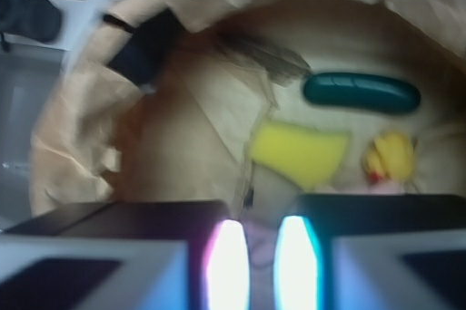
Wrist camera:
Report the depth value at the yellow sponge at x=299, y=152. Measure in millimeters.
210 millimeters
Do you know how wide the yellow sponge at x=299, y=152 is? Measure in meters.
0.040 meters
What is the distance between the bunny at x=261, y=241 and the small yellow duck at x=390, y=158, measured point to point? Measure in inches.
4.2 inches
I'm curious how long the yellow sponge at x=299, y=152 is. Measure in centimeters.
6.3 centimeters
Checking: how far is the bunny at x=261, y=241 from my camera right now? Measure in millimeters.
214 millimeters
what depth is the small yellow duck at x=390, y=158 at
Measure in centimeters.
18.2 centimeters
